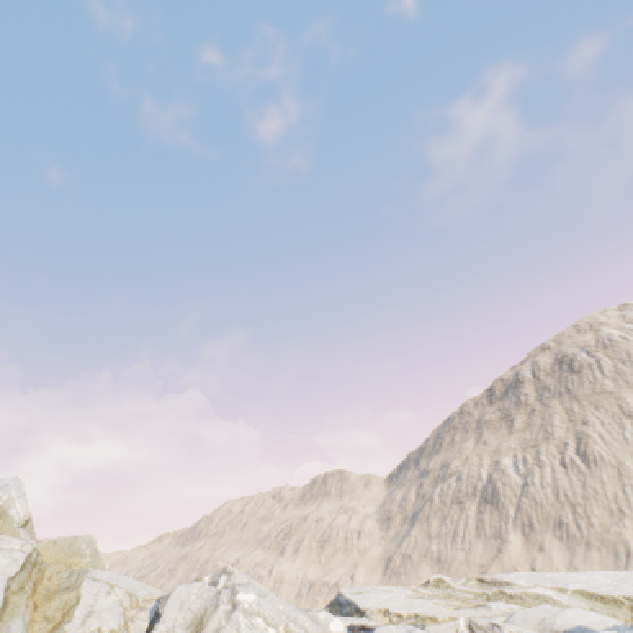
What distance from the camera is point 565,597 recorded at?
27768 mm

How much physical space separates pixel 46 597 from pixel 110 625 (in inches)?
104

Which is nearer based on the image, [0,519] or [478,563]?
[0,519]

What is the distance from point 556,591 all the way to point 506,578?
2.67m

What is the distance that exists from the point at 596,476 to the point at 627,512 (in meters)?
7.87

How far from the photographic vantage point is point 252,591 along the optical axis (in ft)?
59.7

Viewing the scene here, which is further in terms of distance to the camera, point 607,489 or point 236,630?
point 607,489

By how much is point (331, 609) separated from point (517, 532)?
151 ft

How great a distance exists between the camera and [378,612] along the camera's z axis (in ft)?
89.4

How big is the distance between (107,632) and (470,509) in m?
69.7

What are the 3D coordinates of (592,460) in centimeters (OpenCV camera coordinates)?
(3530, 1923, 7122)

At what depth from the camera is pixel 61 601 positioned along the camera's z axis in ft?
57.7

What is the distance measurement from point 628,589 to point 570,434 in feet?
181

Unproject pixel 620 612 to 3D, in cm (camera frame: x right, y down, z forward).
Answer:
(1495, 1495, 2692)

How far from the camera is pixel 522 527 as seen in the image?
223 feet

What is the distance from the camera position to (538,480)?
2890 inches

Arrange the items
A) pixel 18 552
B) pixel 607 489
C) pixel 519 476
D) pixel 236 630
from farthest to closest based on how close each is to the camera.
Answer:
pixel 519 476
pixel 607 489
pixel 18 552
pixel 236 630

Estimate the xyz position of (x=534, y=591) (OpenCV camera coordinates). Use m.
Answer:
(11.41, 14.86, 28.41)

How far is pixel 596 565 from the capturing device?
5637 cm

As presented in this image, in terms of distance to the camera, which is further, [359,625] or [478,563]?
[478,563]

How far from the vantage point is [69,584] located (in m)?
18.2

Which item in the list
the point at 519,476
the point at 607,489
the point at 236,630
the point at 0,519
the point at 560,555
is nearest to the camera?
the point at 236,630

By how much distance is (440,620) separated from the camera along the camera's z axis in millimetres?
26081
